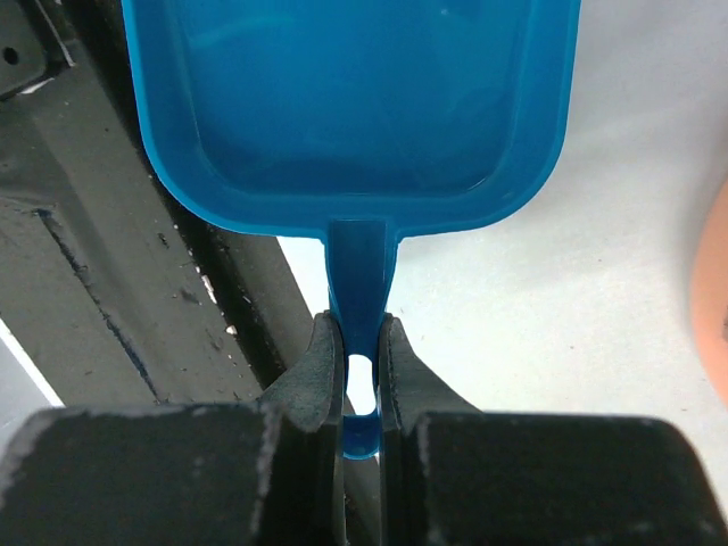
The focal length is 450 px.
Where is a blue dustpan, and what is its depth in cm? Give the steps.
Location: (367, 124)
Edge pixels: (162, 180), (544, 180)
Size in pixels = 544 − 162 = 382 px
Actual size ≈ 10.5 cm
Depth = focal length × actual size ÷ size in pixels = 450 × 10.5 ÷ 382 = 12.4 cm
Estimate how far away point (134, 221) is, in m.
0.207
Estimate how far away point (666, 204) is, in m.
0.183
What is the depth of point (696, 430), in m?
0.227
